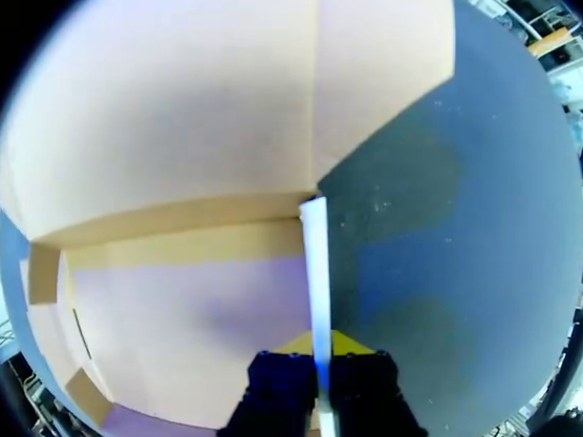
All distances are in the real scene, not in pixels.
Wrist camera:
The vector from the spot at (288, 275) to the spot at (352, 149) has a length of 7 cm.
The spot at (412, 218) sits 10 cm from the camera.
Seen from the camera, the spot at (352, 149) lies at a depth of 10 cm.
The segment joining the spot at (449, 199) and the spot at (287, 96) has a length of 11 cm.
